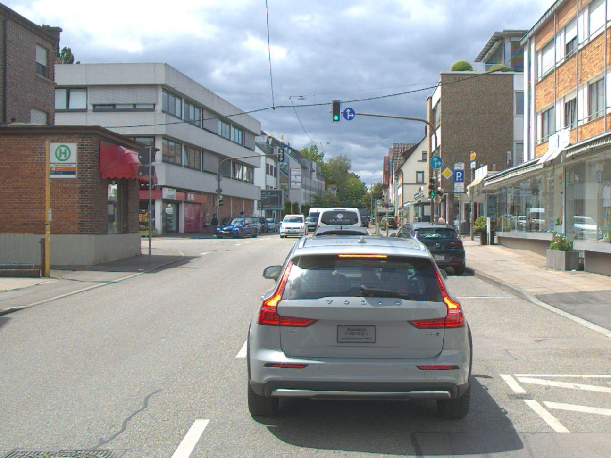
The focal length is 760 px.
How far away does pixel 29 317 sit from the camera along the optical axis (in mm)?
13645

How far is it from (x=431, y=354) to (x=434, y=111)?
2292 inches

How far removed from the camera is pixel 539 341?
34.1ft

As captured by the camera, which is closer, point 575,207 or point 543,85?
point 575,207

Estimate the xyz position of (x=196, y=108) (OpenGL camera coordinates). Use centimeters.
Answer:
(-944, 999, -6743)

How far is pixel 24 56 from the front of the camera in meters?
35.1

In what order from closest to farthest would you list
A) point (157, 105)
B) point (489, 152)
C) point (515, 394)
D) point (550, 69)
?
point (515, 394) < point (550, 69) < point (489, 152) < point (157, 105)

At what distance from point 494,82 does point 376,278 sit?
1886 inches

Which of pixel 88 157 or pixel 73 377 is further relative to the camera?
pixel 88 157

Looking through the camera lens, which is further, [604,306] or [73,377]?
[604,306]

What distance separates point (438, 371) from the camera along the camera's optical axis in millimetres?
5567

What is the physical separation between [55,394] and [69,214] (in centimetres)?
1808

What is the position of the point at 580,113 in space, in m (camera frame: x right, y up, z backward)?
(10.62, 4.27, -28.75)

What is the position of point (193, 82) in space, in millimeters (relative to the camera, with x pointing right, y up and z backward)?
(-9268, 11650, -64511)

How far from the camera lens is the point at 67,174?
21.0 meters

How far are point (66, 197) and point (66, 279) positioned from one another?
15.0 ft

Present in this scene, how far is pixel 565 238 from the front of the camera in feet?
70.4

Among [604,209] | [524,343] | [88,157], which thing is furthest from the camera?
[88,157]

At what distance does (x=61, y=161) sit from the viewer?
21046 mm

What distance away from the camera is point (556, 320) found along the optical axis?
41.1 ft

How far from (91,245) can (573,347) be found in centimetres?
1802

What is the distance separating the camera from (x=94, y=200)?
24.7 meters

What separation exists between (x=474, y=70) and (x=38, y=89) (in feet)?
98.0
